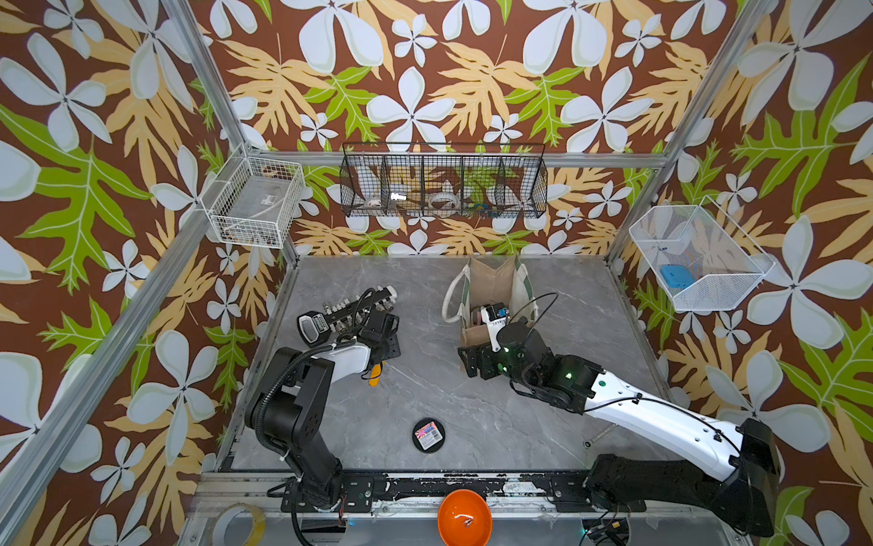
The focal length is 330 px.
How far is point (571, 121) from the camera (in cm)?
88.1
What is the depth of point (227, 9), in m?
0.702
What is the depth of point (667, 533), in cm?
72.1
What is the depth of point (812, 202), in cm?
58.3
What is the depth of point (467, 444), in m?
0.831
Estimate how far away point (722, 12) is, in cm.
71.0
